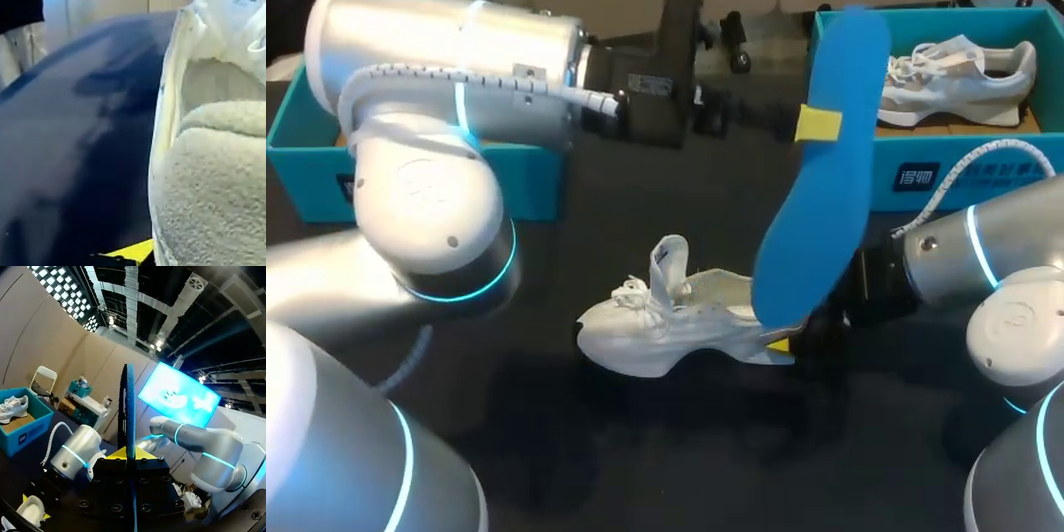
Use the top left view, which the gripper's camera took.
1. I need the actual distance from the spot at (53, 126) to the spot at (153, 62), not the on-screen one.
19.6 cm
2. What's the straight distance from the spot at (105, 252) over to the spot at (88, 143)?
12.0 cm
3. Where along the depth axis is the spot at (53, 126), counting from the camera?
29.1 cm
4. How far is the spot at (105, 252) from me, looking through this camera?
14.8 cm
5. Checking: how far is the spot at (128, 201) from the spot at (80, 76)?
28.4 cm
